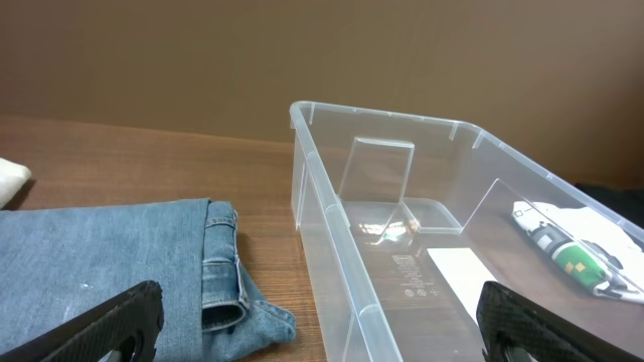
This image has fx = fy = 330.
Q1. Say whether the arm needs to shift left or right to align with the container @ <417, 190>.
A1. right

Q2. How much more forward travel do the fingers need to be level with the denim @ <78, 252>? Roughly is fine.
A2. 14 cm

Q3. how far forward must the claw go to be level with the container @ <417, 190>
Roughly is fine.
A3. 37 cm

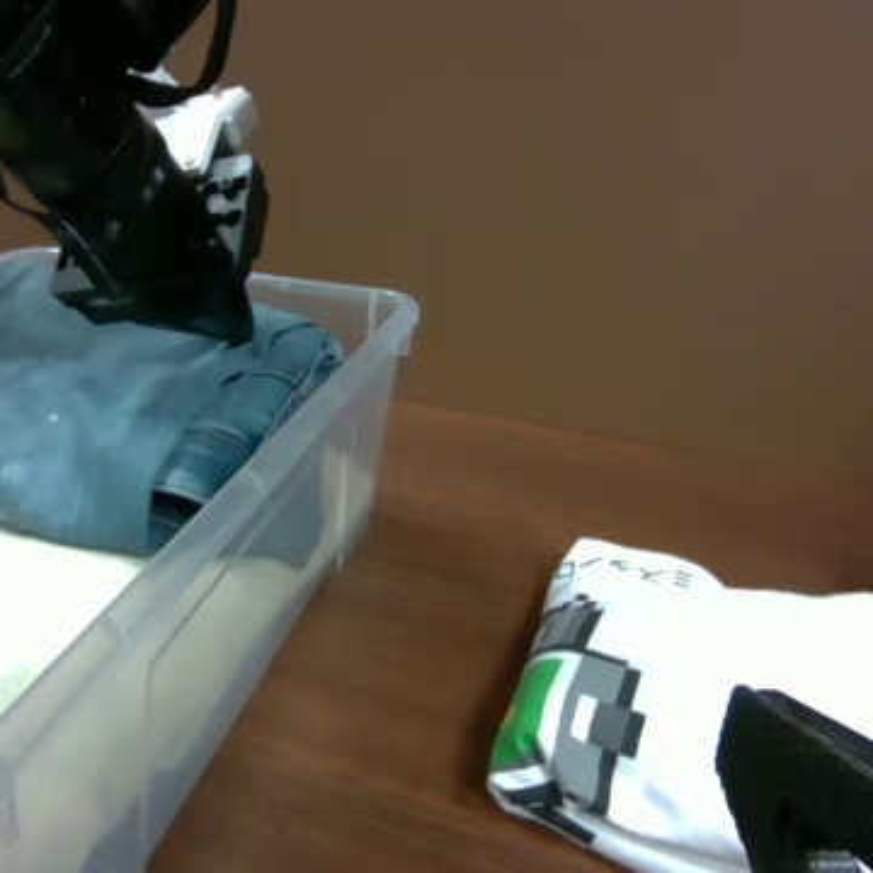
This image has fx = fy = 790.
Q4. Say whether the arm needs to shift left or right to align with the denim @ <64, 425>.
A4. left

Q5. How much more forward travel do the fingers need to be level with the denim @ <64, 425>? Roughly is fine.
A5. 26 cm

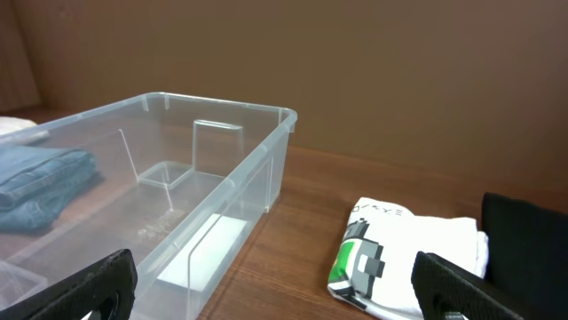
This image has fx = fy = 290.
Q6. Say whether the arm needs to shift left or right to align with the container @ <172, 201>.
A6. left

Q7. How much more forward travel do the fingers need to be level with the denim @ <46, 176>? Roughly is fine.
A7. 24 cm

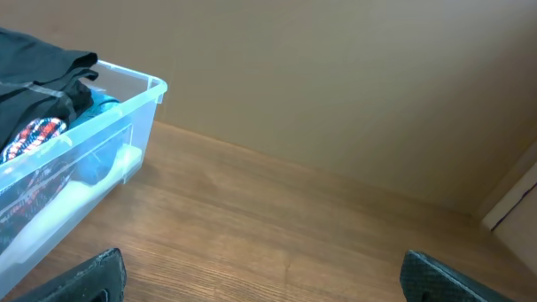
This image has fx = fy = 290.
Q8. Say whether the arm needs to shift left or right to align with the container @ <35, 212>.
A8. left

Q9. How much more forward travel do the fingers need to be level with the container @ <35, 212>? Roughly is fine.
A9. 13 cm

